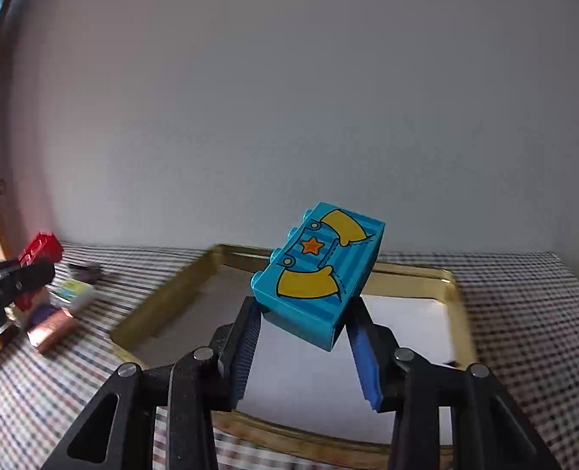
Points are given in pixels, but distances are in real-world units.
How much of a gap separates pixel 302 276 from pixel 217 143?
1.156 ft

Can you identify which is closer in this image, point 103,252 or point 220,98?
point 220,98

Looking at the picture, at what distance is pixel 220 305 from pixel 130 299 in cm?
16.9

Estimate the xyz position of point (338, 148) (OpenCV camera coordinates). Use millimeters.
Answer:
(72, -128, 371)

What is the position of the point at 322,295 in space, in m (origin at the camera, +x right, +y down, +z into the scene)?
(0.014, 0.025, 0.107)

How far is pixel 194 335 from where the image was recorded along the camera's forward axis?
265 mm

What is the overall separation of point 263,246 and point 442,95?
386 millimetres

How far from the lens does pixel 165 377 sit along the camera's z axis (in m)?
0.073

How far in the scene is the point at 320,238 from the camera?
126 millimetres

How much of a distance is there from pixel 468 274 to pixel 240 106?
439 mm

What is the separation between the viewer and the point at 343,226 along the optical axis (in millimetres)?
131

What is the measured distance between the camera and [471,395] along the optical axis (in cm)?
5.6

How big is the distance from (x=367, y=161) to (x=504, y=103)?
0.265 m

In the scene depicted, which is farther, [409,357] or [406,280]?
[406,280]

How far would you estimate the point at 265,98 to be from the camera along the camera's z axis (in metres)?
0.358

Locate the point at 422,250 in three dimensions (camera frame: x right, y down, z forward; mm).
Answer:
(229, 27, 414)

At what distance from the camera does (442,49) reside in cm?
26.8

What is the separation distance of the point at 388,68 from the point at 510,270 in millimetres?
377

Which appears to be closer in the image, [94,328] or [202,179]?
[94,328]

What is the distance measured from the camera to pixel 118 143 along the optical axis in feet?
1.397

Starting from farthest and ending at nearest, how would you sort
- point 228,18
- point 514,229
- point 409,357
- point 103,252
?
point 103,252 → point 514,229 → point 228,18 → point 409,357

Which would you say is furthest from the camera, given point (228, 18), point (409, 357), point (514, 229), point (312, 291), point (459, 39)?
point (514, 229)

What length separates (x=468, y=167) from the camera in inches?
13.38
